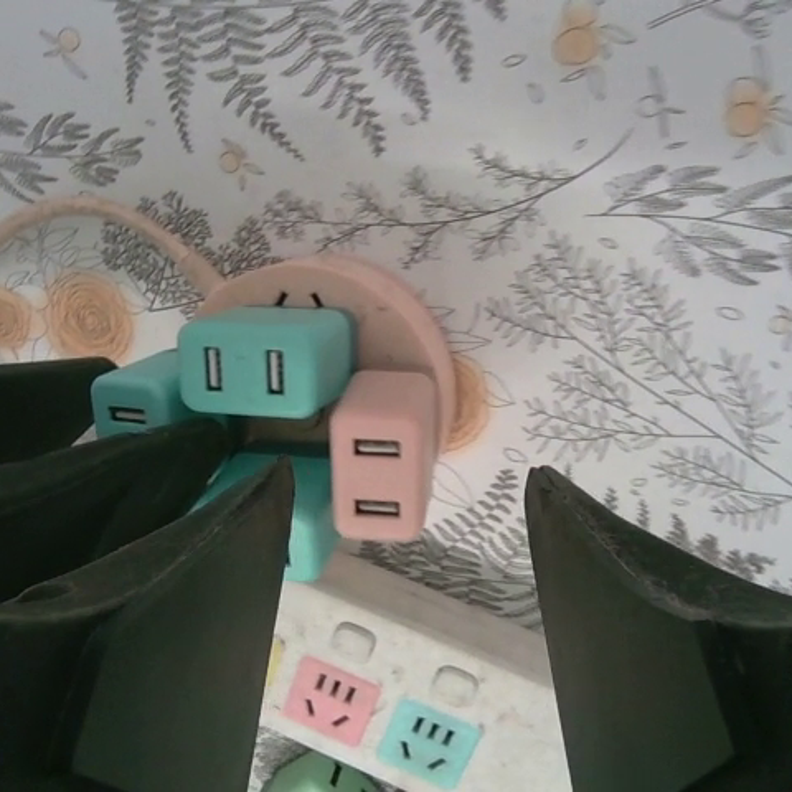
Query: Suppose a gust pushed the round pink socket leftward in the camera's view. Would that bring it nearer to the light teal plug at (249,362) side to side?
Result: Yes
Query: In a left-right mirrored copy of the photo, which side of the light teal plug at (249,362) is the round pink socket on, left or right?
Result: Left
